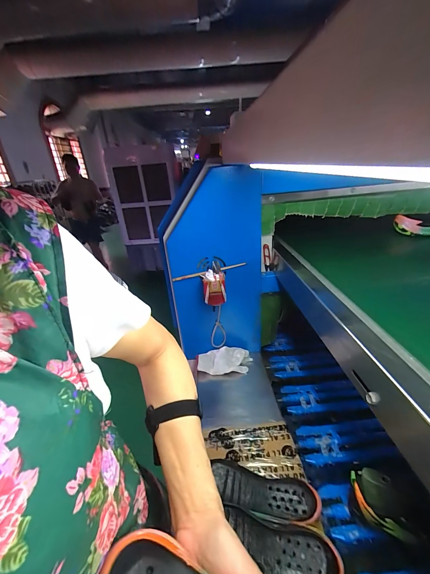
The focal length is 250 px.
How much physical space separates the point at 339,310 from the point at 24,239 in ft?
1.557

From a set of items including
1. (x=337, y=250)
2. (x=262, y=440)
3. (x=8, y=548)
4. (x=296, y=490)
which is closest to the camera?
(x=8, y=548)

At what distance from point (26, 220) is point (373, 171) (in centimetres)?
79.3

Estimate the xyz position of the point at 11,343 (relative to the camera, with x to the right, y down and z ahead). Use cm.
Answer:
(-13.1, 3.6, 16.4)

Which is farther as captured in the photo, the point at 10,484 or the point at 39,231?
the point at 39,231

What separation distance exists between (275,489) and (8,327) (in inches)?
23.29

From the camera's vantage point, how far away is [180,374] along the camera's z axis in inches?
14.65

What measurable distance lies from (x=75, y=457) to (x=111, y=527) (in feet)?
0.274

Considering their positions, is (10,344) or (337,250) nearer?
(10,344)

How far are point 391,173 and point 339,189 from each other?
138 mm

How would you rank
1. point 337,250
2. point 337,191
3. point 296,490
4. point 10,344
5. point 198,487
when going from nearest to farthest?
point 10,344 < point 198,487 < point 296,490 < point 337,191 < point 337,250

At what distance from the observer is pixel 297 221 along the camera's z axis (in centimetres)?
78.1

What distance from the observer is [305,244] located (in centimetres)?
86.8

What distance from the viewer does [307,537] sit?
440 mm

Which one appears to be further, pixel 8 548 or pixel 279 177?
pixel 279 177

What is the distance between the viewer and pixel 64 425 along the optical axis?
174 millimetres

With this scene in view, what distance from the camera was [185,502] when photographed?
10.88 inches

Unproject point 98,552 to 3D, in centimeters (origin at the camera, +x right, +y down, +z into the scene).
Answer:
(-8.5, 19.3, 18.5)

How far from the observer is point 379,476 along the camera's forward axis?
18.84 inches

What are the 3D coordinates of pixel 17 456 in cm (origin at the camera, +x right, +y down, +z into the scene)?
(-11.2, 9.6, 14.4)

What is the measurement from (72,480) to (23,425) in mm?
52

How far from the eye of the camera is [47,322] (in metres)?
0.174

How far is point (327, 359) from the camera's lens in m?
0.896
